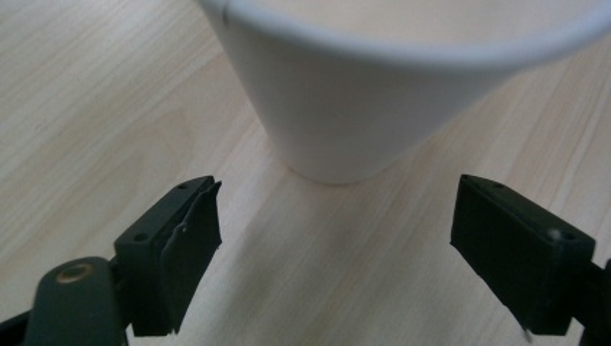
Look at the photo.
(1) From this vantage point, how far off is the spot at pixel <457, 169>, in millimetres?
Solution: Maybe 153 millimetres.
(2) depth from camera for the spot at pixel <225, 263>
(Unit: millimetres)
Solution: Depth: 137 millimetres.
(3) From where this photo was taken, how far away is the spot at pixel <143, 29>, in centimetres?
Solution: The camera is 17.0 centimetres from the spot at pixel <143, 29>.
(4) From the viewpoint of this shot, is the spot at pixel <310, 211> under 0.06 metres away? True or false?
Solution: false
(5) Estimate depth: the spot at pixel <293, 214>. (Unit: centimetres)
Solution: Estimated at 14.4 centimetres.
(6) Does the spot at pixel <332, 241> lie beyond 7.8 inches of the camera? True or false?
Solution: false
